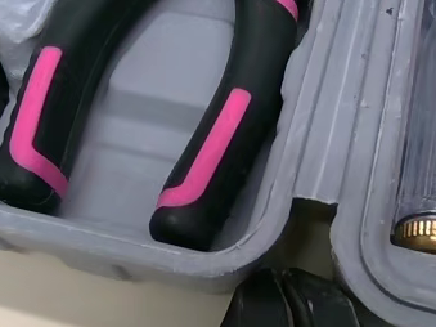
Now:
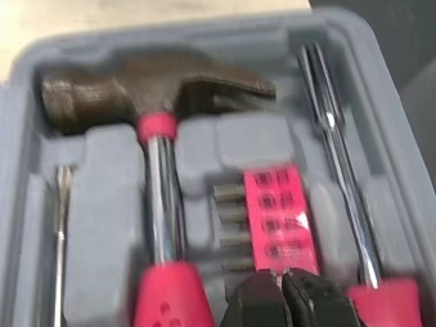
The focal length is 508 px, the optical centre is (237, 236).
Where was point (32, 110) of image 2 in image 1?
out of view
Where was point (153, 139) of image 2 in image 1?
out of view
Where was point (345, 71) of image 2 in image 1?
out of view
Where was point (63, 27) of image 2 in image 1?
out of view
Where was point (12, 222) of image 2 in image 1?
out of view
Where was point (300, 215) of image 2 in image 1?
out of view
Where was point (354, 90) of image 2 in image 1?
out of view
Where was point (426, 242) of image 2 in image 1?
out of view
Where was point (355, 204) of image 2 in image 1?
out of view
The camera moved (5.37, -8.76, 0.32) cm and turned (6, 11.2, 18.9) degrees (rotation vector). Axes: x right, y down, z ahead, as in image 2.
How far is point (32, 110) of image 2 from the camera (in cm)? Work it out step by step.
In image 1: out of view, so can't triangulate
Depth ≈ 15.9 cm
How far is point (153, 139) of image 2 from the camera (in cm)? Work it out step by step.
In image 1: out of view, so can't triangulate
Depth ≈ 15.3 cm
